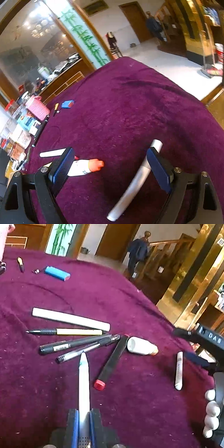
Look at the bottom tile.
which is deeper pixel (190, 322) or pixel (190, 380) pixel (190, 322)
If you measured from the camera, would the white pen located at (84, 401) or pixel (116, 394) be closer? the white pen located at (84, 401)
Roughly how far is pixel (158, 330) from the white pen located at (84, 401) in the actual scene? about 37.8 cm
